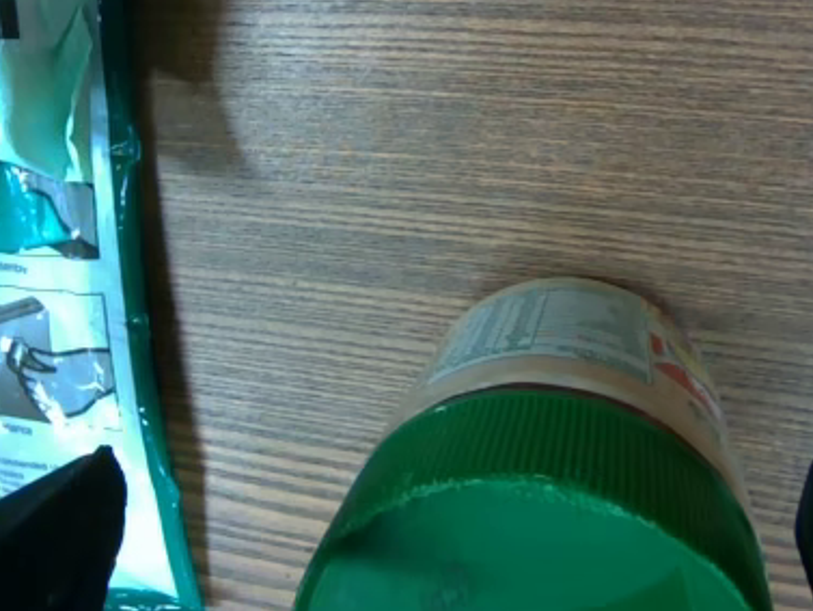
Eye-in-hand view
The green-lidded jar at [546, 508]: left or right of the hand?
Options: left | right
right
